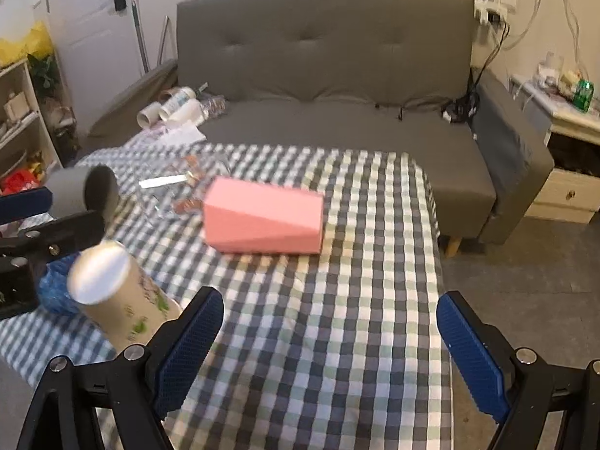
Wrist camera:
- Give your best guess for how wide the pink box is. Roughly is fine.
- 57 millimeters.
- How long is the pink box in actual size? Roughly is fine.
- 96 millimeters.
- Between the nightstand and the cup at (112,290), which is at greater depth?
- The nightstand.
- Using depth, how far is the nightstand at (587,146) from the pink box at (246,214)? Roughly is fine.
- 1203 millimeters.
